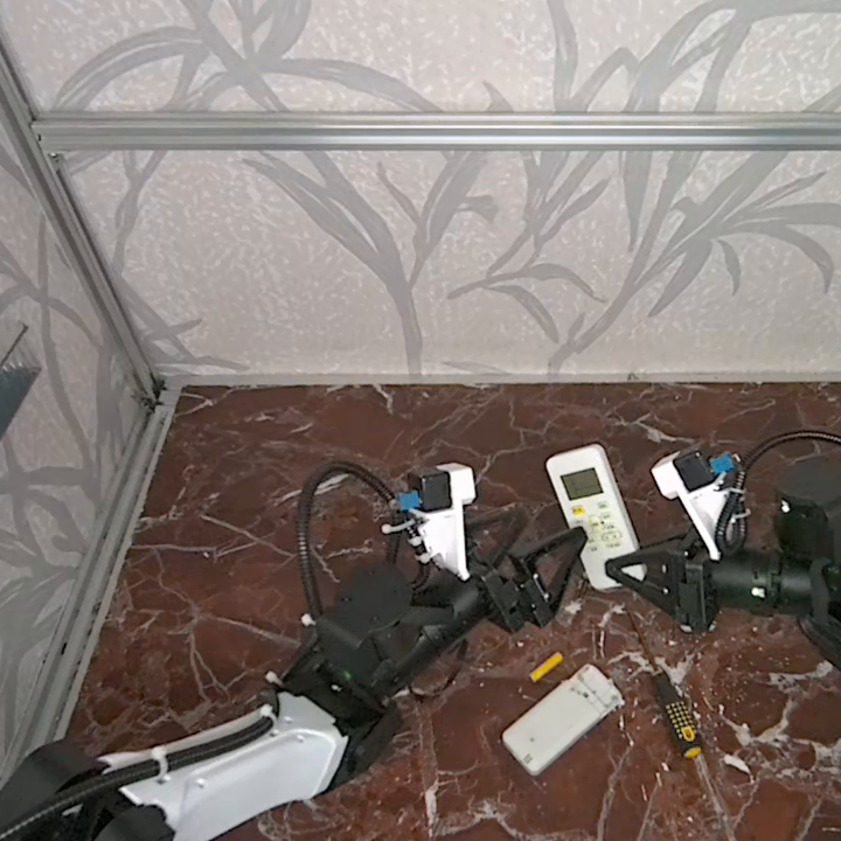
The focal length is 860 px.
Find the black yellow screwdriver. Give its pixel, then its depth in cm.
(685, 724), 89.6 cm
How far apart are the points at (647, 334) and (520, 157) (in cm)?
33.5
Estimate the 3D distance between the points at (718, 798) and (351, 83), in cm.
85.7
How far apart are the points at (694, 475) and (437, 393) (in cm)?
59.7
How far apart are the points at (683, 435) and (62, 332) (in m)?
0.82
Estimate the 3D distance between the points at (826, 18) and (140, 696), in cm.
103.5
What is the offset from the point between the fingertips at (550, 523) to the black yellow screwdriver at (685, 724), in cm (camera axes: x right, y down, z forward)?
14.4, 21.9, 12.0
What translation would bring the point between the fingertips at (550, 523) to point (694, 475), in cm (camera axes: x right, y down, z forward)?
11.7, -4.5, -6.1
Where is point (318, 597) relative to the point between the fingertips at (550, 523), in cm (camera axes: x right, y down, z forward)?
-17.3, 4.1, -15.8
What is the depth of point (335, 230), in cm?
109.6
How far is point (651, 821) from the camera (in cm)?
85.7
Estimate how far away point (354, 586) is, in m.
0.63
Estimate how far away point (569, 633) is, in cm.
99.4
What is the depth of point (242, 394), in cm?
126.5
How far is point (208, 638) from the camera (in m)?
0.99
